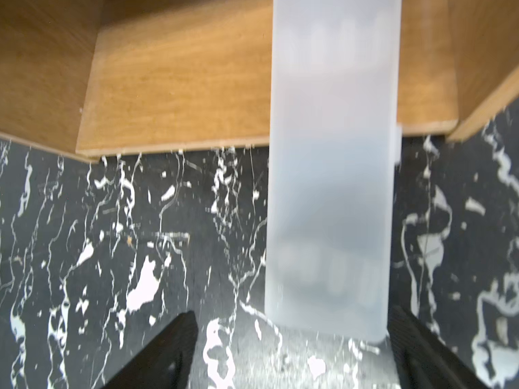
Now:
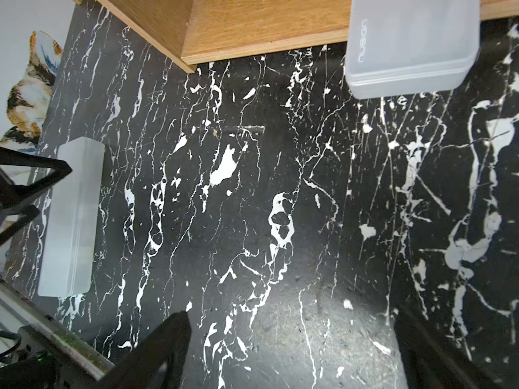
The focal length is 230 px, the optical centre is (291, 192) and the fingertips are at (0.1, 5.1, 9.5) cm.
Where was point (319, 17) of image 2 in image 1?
[236, 119]
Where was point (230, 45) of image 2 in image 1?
[136, 142]
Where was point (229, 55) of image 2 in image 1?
[137, 151]
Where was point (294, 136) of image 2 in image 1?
[224, 247]
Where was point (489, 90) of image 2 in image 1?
[415, 203]
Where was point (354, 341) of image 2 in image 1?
out of view
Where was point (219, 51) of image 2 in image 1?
[123, 148]
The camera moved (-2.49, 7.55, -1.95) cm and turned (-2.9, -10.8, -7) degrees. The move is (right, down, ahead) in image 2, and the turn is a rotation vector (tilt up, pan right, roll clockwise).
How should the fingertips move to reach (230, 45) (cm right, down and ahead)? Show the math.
Same point in image 1: (136, 142)
Lens distortion: small, but non-square pixels can throw off triangulation
Depth ~ 23.5 cm
Right of the camera ~ -6.2 cm
Down from the camera ~ -14.1 cm
From the fingertips = (right, down, depth) - fingertips = (-6.2, -14.1, 23.5) - (0.1, 5.1, 9.5) = (-6.3, -19.2, 14.0) cm
Between the fingers? no
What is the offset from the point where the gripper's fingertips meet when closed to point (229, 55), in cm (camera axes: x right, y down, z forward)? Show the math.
Same point in image 1: (137, 151)
Lens distortion: small, but non-square pixels can throw off triangulation
Depth ~ 24.4 cm
Right of the camera ~ -6.6 cm
Down from the camera ~ -13.6 cm
From the fingertips = (right, down, depth) - fingertips = (-6.6, -13.6, 24.4) - (0.1, 5.1, 9.5) = (-6.7, -18.7, 14.9) cm
Between the fingers? no
